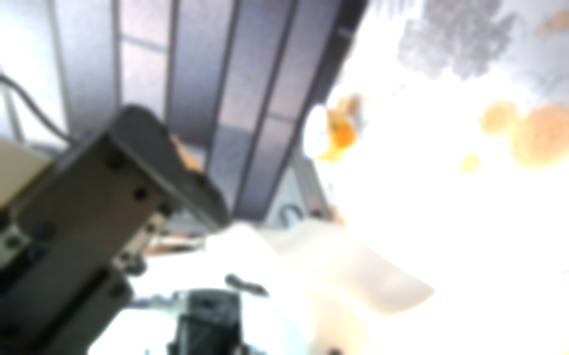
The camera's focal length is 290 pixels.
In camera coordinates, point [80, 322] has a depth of 14.1 centimeters.
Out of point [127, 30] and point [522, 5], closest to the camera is point [522, 5].
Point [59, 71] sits 52.3 centimeters from the camera.
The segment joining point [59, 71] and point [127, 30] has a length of 14.2 centimeters.
